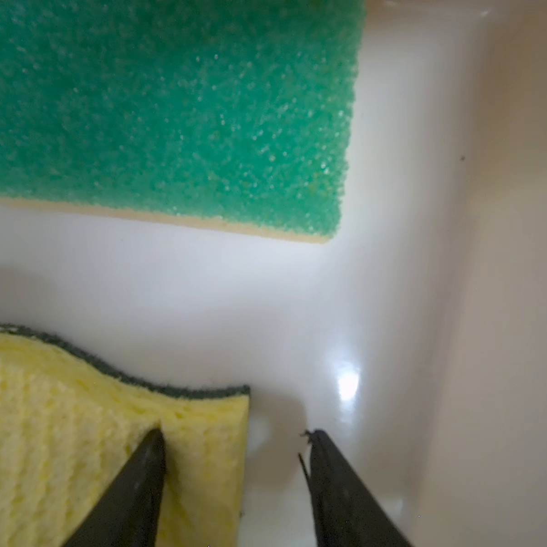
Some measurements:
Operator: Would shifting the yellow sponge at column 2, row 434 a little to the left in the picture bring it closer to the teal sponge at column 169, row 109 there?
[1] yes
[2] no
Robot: [2]
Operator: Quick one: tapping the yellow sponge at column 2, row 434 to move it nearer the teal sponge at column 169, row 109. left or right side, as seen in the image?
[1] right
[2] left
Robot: [2]
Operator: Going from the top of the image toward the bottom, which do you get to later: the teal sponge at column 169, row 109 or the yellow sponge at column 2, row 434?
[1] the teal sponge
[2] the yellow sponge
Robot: [2]
